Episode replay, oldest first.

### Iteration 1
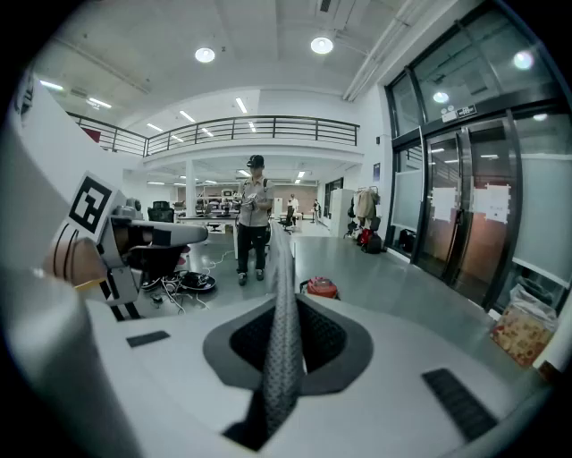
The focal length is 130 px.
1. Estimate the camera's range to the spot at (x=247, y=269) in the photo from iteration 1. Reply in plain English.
The spot at (x=247, y=269) in the photo from iteration 1 lies at roughly 1.79 m from the camera.
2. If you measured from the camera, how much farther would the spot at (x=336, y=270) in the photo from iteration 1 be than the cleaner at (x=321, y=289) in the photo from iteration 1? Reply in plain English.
The additional distance from the camera to the spot at (x=336, y=270) in the photo from iteration 1, beyond the cleaner at (x=321, y=289) in the photo from iteration 1, is 1.19 m.

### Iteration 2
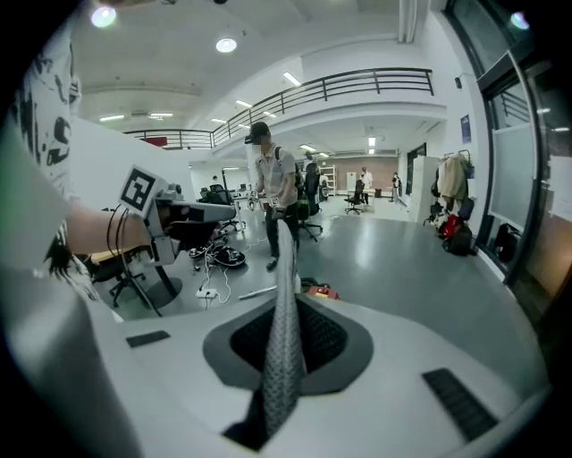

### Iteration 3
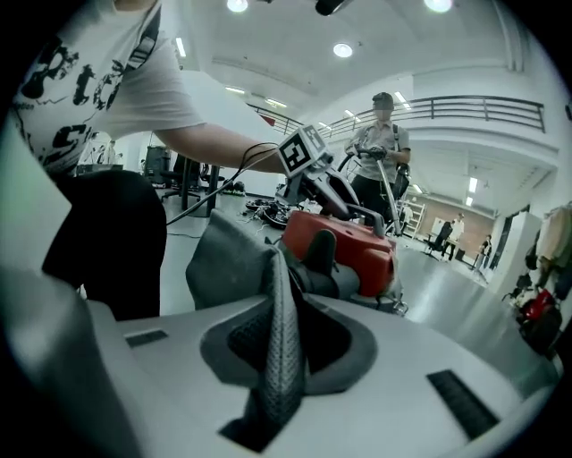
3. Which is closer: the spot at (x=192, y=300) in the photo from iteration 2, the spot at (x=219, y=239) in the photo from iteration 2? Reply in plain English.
Weighing the spot at (x=192, y=300) in the photo from iteration 2 against the spot at (x=219, y=239) in the photo from iteration 2 for camera distance, the nearer is the spot at (x=192, y=300) in the photo from iteration 2.

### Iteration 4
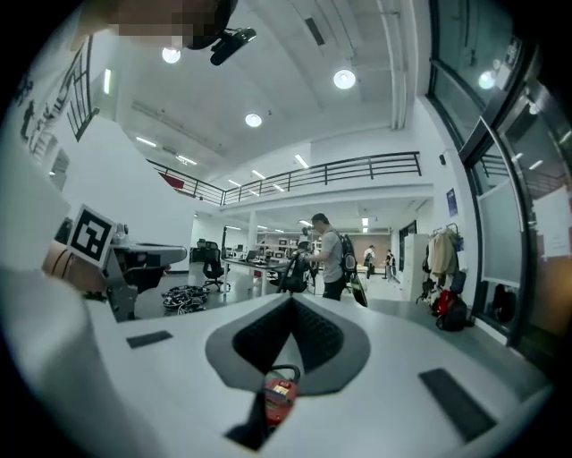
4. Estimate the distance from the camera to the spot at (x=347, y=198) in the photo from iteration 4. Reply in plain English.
From where the picture was taken, the spot at (x=347, y=198) in the photo from iteration 4 is about 3.38 m away.
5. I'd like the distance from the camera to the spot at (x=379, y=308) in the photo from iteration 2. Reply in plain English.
Measured from the camera, the spot at (x=379, y=308) in the photo from iteration 2 is 0.93 m away.
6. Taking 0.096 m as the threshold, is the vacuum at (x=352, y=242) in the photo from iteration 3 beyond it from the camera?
Yes
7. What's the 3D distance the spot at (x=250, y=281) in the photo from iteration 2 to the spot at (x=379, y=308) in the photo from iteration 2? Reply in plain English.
Between the spot at (x=250, y=281) in the photo from iteration 2 and the spot at (x=379, y=308) in the photo from iteration 2, the distance is 1.30 m.
